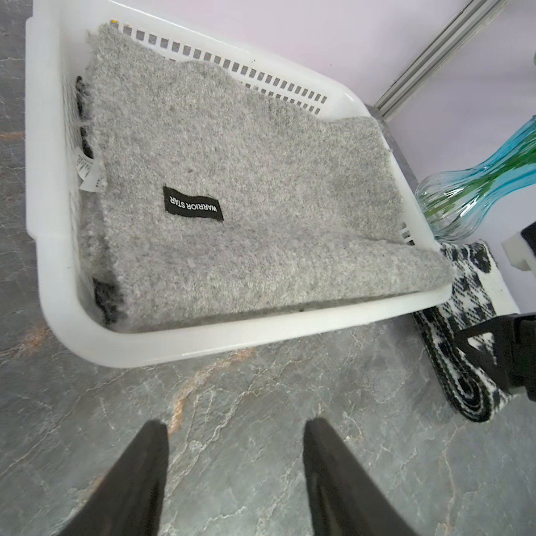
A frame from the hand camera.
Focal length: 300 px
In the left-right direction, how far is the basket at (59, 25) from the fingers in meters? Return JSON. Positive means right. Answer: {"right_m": -0.112}
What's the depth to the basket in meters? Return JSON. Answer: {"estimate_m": 0.198}
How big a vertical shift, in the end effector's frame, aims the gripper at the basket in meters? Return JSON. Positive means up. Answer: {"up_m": 0.130}
